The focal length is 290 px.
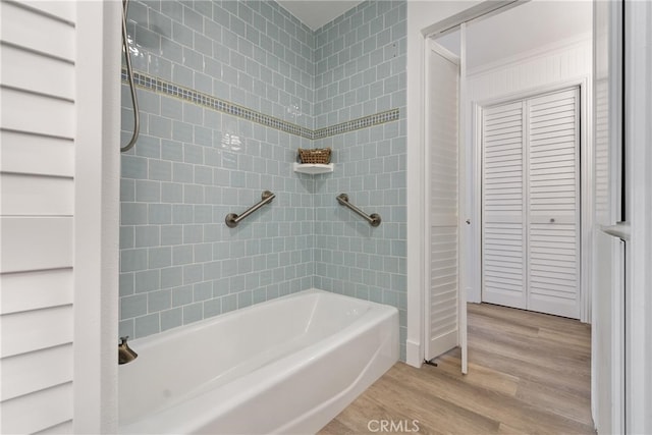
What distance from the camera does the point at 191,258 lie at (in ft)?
5.63

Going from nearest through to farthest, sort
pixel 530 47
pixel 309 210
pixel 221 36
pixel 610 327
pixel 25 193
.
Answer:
1. pixel 25 193
2. pixel 610 327
3. pixel 221 36
4. pixel 309 210
5. pixel 530 47

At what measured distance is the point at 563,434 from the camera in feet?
4.35

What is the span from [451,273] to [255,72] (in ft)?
6.61

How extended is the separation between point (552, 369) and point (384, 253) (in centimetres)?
130

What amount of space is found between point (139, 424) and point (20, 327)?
54cm

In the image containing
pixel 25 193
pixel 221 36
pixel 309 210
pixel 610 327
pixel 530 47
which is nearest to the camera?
pixel 25 193

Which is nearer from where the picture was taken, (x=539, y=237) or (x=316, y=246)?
(x=316, y=246)

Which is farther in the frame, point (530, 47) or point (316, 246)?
point (530, 47)

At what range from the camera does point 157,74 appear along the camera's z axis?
1559mm

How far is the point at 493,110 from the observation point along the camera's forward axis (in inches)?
134

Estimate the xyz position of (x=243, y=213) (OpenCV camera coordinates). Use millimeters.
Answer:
(-551, -27, 1959)

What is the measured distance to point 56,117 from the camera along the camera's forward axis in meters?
0.56

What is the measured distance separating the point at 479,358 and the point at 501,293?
61.8 inches

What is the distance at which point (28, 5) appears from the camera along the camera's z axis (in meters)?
0.53

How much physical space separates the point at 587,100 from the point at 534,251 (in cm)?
154

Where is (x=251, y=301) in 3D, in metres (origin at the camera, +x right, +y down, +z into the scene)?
(-0.52, 0.58, 2.04)

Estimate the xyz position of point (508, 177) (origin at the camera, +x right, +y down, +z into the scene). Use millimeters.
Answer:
(2057, -447, 3277)

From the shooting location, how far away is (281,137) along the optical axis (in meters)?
2.23

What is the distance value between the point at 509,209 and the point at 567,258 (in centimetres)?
71

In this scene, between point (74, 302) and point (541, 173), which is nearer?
point (74, 302)

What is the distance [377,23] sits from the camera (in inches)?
83.4

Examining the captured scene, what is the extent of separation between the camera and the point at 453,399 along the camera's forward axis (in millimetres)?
1577
